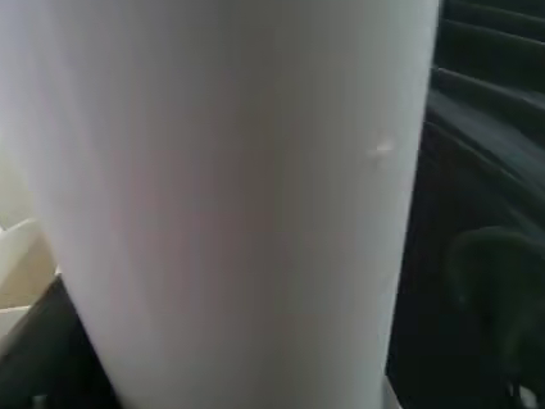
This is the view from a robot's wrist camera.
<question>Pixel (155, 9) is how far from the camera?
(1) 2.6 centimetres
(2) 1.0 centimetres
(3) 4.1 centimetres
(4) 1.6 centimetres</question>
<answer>(3) 4.1 centimetres</answer>
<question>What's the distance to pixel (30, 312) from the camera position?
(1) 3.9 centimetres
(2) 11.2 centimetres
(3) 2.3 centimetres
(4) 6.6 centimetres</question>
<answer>(4) 6.6 centimetres</answer>
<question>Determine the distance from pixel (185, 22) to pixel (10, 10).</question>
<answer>1.5 centimetres</answer>
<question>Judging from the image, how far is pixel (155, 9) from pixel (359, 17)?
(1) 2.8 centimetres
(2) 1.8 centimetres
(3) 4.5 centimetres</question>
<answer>(2) 1.8 centimetres</answer>
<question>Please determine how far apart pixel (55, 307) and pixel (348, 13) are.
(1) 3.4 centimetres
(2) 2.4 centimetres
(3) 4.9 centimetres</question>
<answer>(3) 4.9 centimetres</answer>
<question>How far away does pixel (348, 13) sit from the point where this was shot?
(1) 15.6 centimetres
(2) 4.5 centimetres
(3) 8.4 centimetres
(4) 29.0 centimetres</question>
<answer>(2) 4.5 centimetres</answer>
